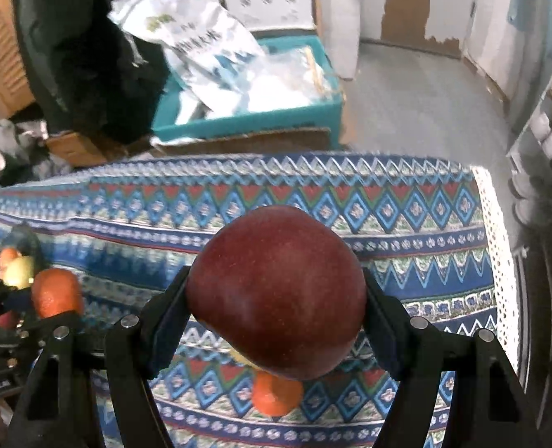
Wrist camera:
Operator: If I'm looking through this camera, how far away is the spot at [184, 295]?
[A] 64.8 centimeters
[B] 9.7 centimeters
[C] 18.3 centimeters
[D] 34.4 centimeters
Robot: [B]
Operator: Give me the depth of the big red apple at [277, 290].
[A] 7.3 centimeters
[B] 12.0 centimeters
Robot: [A]
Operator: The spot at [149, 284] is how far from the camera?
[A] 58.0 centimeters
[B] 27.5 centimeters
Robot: [B]
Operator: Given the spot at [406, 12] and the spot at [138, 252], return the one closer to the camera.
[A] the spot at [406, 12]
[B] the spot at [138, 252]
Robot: [B]
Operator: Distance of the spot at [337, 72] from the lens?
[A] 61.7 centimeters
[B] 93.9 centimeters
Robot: [B]
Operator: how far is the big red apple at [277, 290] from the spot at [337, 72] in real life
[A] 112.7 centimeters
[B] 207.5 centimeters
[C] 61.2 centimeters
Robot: [A]
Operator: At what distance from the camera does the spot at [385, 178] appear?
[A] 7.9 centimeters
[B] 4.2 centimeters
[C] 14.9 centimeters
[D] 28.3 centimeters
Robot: [D]
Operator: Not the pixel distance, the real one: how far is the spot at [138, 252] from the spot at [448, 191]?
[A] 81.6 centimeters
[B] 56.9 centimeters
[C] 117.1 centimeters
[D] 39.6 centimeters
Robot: [D]
